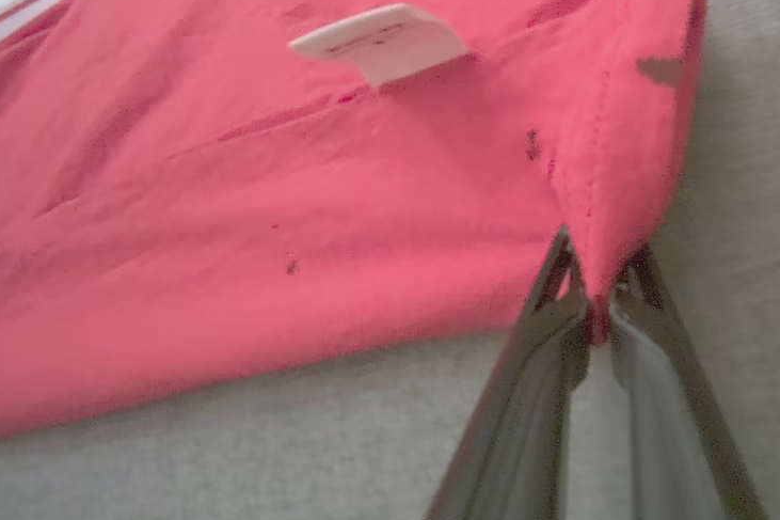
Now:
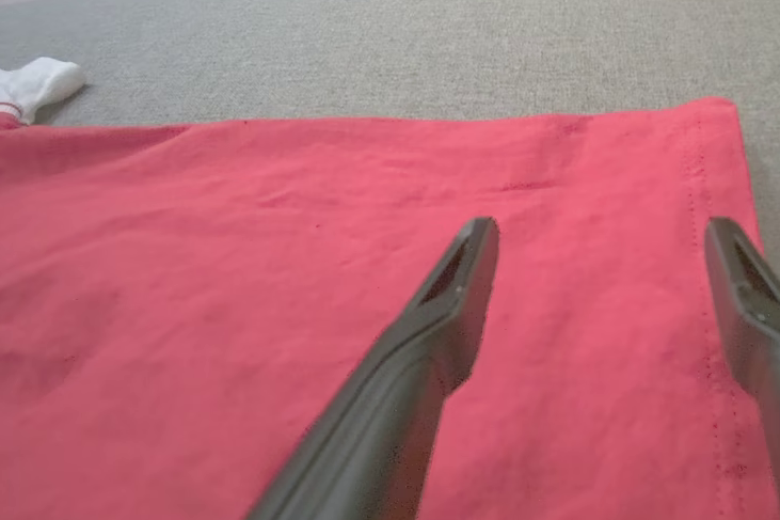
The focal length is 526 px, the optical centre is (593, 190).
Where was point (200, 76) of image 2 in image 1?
hidden
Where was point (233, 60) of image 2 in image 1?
hidden
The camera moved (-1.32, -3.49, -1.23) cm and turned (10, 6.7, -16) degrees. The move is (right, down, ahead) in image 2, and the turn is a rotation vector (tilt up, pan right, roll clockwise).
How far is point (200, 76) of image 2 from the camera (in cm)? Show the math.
Match in image 1: hidden, so can't triangulate
Depth by eye ≈ 23.4 cm
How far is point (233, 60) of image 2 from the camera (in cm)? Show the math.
Match in image 1: hidden, so can't triangulate
Depth by eye ≈ 24.2 cm
